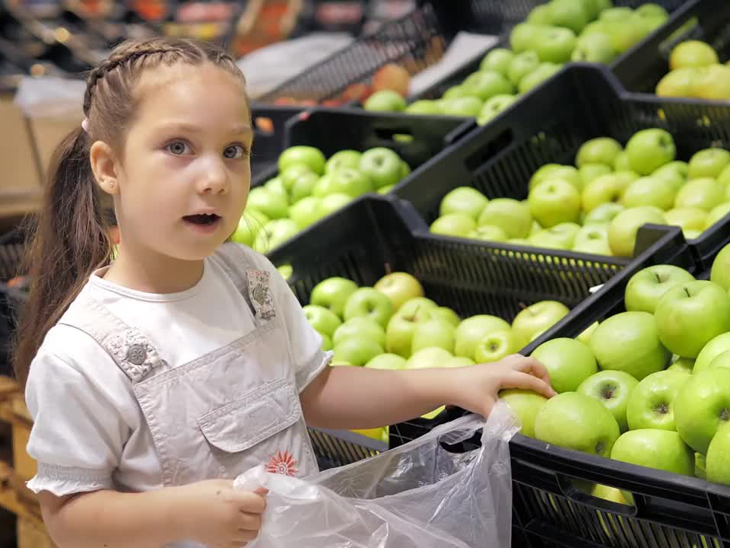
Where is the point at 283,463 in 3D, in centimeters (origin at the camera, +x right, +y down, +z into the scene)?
(-12, 27, 149)

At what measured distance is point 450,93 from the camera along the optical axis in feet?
11.0

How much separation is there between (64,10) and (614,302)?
510cm

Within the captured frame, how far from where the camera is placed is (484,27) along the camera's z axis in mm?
3907

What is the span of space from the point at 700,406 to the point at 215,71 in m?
0.78

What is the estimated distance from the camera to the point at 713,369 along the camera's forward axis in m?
1.40

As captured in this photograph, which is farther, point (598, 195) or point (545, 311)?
point (598, 195)

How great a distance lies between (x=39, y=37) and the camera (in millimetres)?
5343

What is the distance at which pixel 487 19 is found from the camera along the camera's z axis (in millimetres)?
3904

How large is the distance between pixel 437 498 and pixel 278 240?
1425 mm

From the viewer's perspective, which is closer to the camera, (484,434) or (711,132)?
(484,434)

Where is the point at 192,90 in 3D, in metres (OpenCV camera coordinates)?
(-0.22, -0.24, 1.35)

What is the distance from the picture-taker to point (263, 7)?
22.1ft

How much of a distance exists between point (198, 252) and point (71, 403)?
25cm

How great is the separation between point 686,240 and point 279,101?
2172 mm

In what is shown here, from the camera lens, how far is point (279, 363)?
5.09 feet

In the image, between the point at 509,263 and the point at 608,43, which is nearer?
the point at 509,263

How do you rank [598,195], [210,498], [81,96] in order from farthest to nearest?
[81,96]
[598,195]
[210,498]

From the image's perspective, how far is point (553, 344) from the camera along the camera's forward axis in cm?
171

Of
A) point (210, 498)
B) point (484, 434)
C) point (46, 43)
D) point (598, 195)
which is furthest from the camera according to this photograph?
point (46, 43)

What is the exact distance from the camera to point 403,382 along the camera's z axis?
167 centimetres

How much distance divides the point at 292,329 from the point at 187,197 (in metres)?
0.38

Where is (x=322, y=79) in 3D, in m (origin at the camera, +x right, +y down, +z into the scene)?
(-0.16, -0.73, 3.95)
